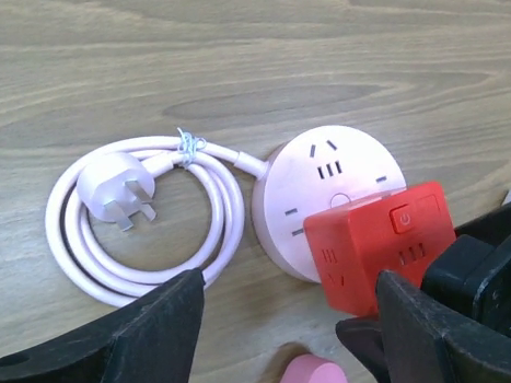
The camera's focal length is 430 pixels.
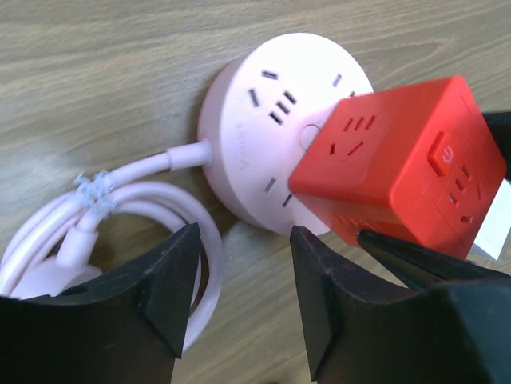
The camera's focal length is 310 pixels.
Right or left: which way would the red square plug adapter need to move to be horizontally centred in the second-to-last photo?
left

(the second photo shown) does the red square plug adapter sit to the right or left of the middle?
right

